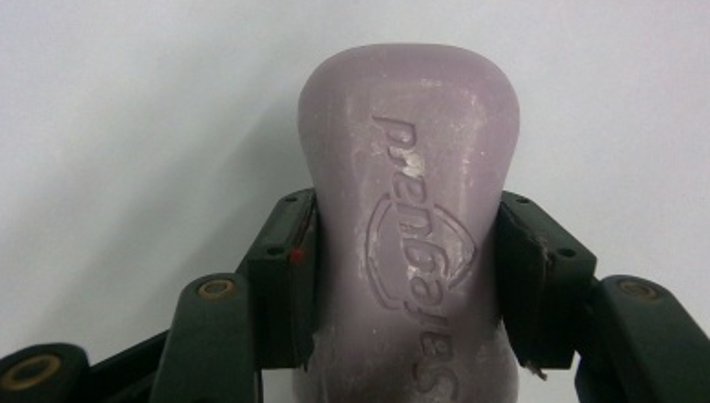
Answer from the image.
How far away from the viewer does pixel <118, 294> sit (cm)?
~13.5 centimetres

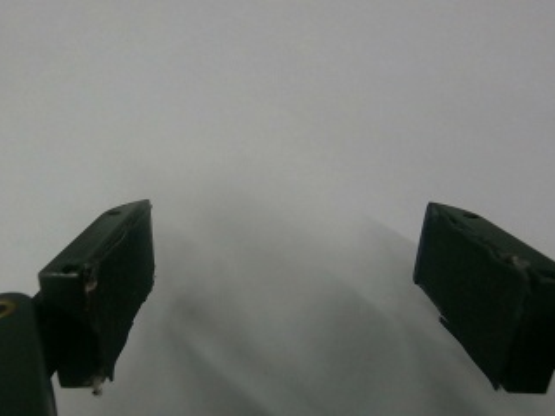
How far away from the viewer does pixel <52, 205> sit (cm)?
~13.4 centimetres

